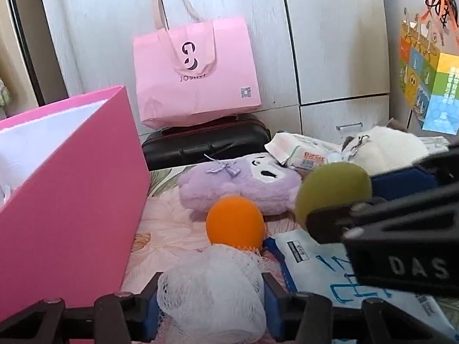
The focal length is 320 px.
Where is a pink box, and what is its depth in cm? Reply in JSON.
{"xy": [8, 223], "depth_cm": 10.9}
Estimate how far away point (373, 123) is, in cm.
100.8
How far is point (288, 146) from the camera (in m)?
0.26
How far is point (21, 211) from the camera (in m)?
0.12
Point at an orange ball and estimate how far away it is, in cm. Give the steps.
Position in the image: (234, 219)
Edges: (207, 216), (265, 228)
Span in pixels = sqrt((265 - 207)^2 + (228 - 216)^2) = 59 px
Actual span: about 4.0 cm
Distance = focal length * actual span / span in pixels = 320 * 4.0 / 59 = 21.7 cm
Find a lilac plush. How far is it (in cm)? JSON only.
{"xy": [258, 178], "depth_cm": 24.6}
